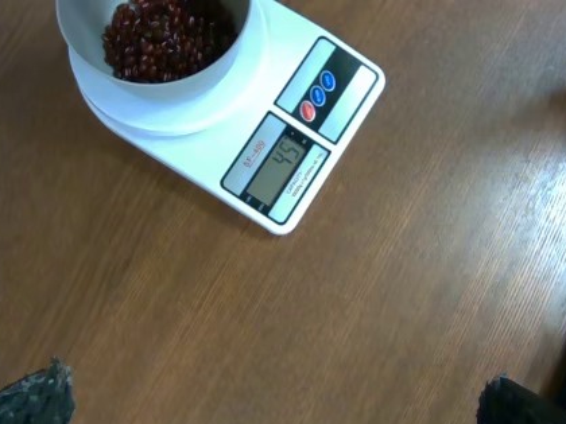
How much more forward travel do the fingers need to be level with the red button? 26.8 centimeters.
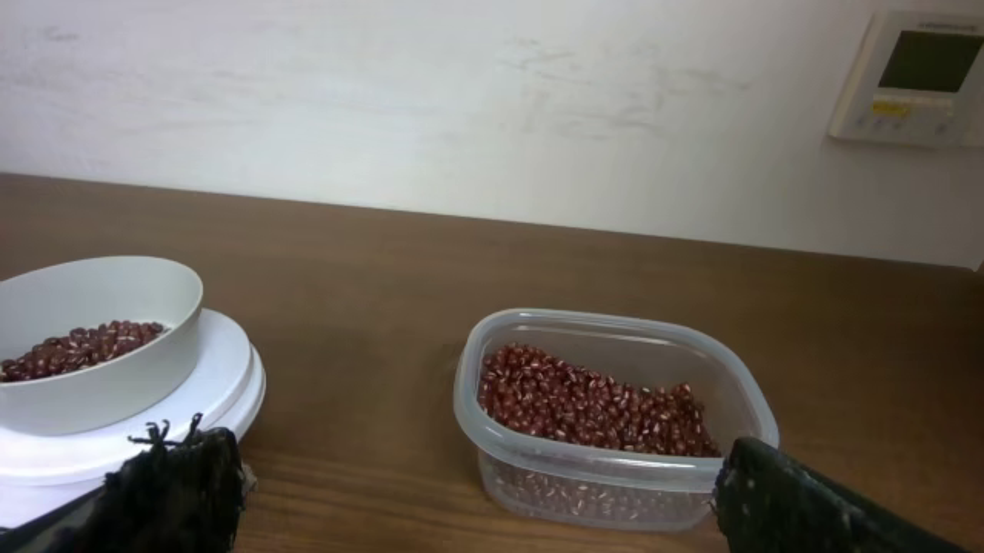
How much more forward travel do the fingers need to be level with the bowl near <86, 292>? 20.2 centimeters.
